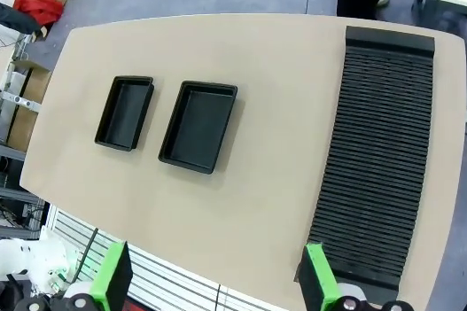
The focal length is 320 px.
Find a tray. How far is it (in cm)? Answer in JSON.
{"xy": [127, 104], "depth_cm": 80.4}
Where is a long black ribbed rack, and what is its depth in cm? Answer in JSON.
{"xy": [367, 207], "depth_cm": 48.7}
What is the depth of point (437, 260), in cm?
42.5
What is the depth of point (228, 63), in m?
0.693
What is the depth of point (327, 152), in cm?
55.9
